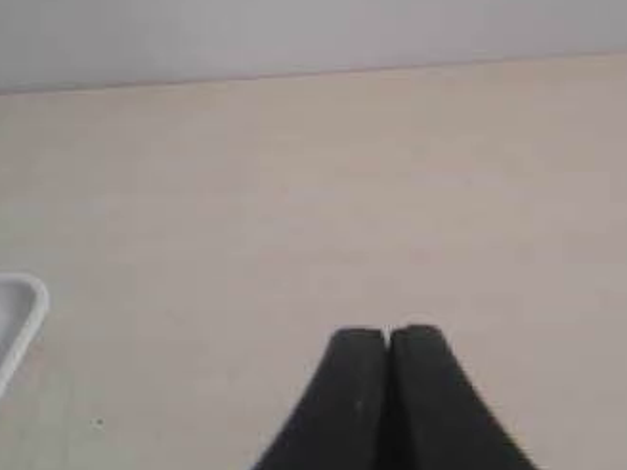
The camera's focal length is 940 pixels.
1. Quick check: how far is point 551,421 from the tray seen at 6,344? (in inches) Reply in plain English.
Somewhere around 10 inches.
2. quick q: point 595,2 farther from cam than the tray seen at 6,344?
Yes
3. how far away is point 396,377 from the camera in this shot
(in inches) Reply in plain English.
4 inches or so.
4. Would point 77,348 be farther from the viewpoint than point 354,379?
Yes
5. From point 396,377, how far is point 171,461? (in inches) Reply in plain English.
Approximately 12 inches.
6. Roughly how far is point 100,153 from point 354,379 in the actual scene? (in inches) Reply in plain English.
The distance is about 22 inches.
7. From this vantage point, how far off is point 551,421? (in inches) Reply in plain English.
15 inches or so.
